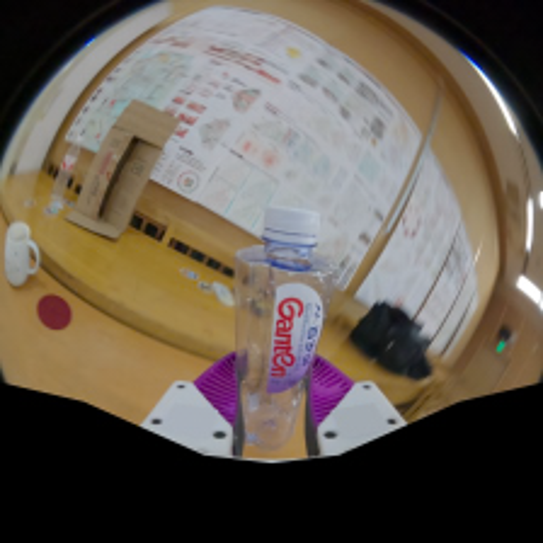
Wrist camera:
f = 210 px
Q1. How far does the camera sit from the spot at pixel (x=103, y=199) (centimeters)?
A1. 48.5 cm

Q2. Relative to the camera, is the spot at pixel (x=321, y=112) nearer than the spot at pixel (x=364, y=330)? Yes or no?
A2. yes

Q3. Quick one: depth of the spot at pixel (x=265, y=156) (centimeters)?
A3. 74.7 cm

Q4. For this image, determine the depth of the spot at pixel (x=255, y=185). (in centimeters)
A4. 77.9 cm

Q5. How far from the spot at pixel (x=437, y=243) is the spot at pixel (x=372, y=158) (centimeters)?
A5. 96.1 cm

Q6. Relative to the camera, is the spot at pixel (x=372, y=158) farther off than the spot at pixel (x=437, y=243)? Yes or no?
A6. no

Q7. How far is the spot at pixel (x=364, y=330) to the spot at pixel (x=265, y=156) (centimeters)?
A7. 88.8 cm

